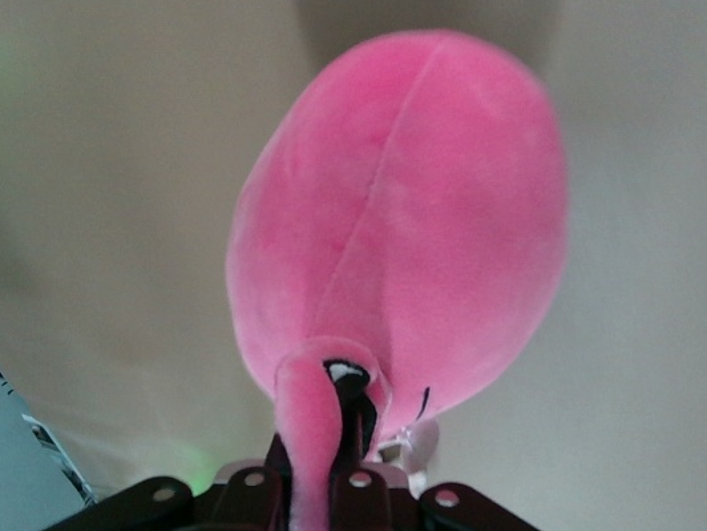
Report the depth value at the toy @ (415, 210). 17.2 cm
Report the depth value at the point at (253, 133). 39.9 cm
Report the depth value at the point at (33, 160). 50.4 cm
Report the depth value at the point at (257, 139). 40.0 cm
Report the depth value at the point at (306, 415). 13.1 cm
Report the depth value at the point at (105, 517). 10.3 cm
